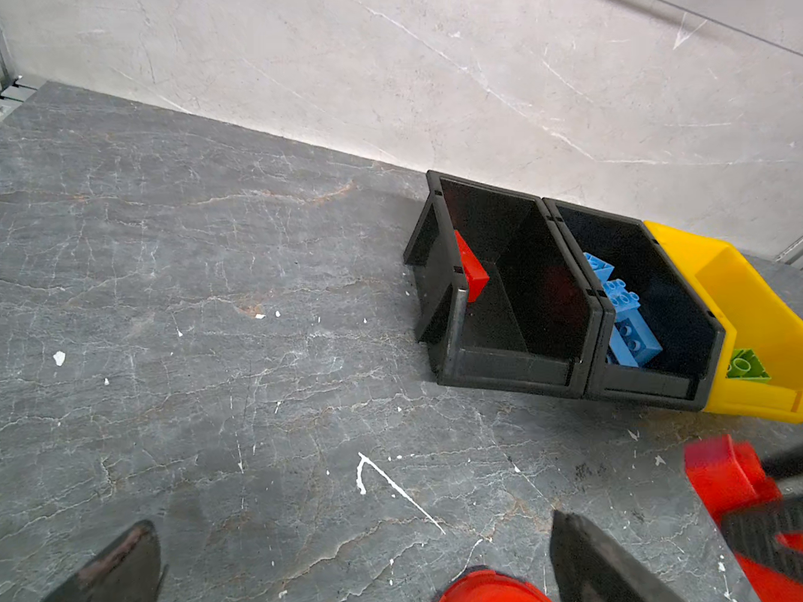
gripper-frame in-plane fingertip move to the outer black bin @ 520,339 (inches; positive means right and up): [6.0, -3.8]
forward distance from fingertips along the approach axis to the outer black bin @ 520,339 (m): 0.265
